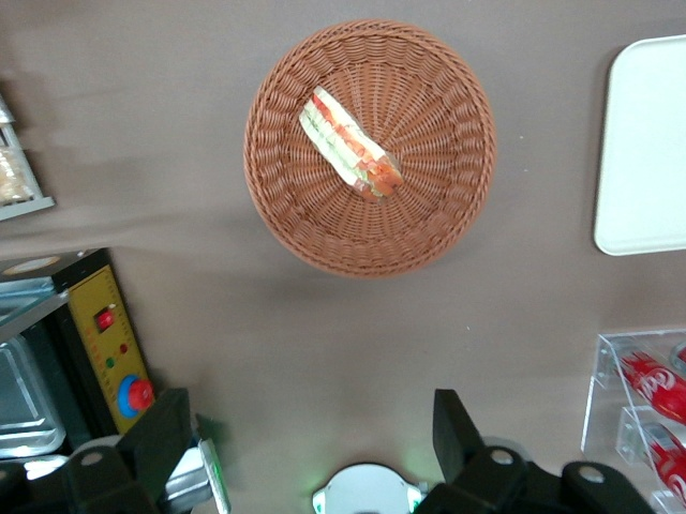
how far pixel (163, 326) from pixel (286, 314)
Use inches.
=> 7.4 inches
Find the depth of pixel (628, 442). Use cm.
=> 59.3 centimeters
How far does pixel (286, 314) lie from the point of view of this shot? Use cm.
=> 61.4 centimeters
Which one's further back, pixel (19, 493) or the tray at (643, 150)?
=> the tray at (643, 150)
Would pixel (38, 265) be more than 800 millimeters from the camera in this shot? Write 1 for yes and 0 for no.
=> 0
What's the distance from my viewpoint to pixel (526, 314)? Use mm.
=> 609 millimeters
